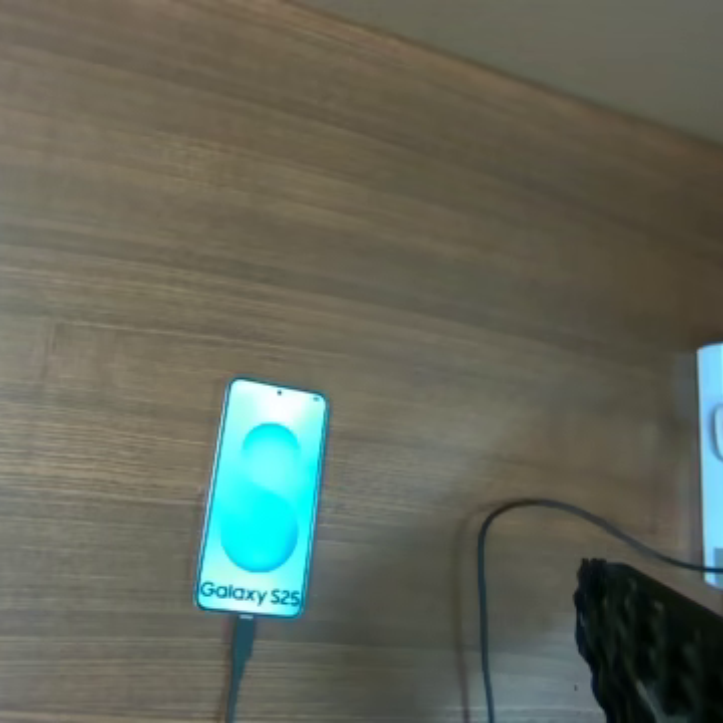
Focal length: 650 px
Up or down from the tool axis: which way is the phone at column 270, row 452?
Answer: It's down in the gripper's frame.
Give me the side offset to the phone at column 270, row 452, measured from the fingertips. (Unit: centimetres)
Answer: 1.1 cm to the left, approximately.
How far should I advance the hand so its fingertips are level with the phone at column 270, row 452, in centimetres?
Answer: Looks like 28.7 cm.
